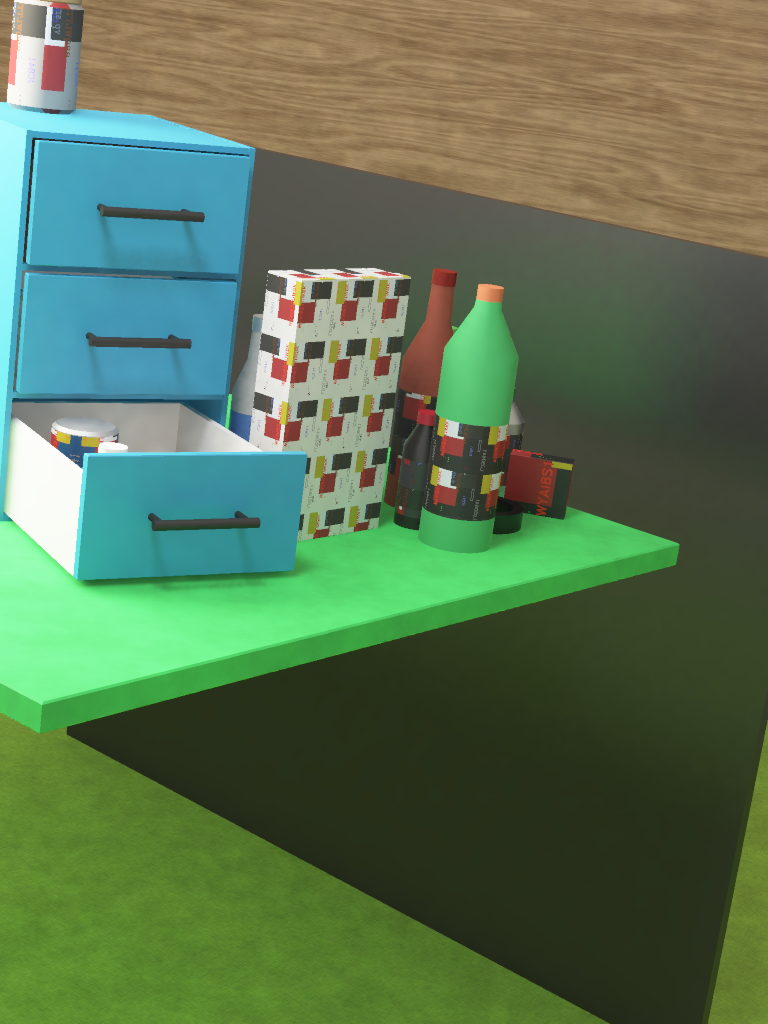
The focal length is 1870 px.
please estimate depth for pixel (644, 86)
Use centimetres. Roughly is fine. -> 498 cm
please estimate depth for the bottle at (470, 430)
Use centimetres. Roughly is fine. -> 217 cm
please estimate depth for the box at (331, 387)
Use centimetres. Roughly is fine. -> 214 cm
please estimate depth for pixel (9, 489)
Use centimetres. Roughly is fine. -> 209 cm
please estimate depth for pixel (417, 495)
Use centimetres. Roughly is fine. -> 227 cm
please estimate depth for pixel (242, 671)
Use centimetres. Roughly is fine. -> 180 cm
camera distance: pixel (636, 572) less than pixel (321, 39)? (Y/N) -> Y
